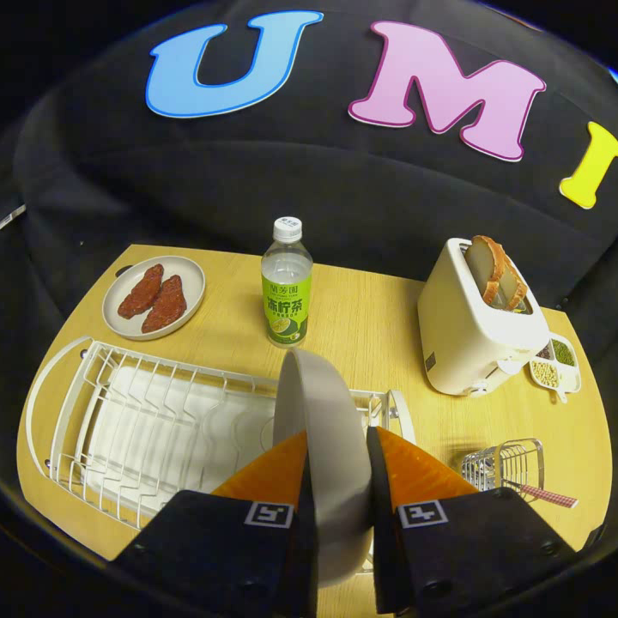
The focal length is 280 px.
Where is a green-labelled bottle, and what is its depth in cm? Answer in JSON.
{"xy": [287, 283], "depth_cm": 31.1}
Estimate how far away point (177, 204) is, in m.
0.47
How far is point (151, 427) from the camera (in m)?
0.27
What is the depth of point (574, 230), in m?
0.53
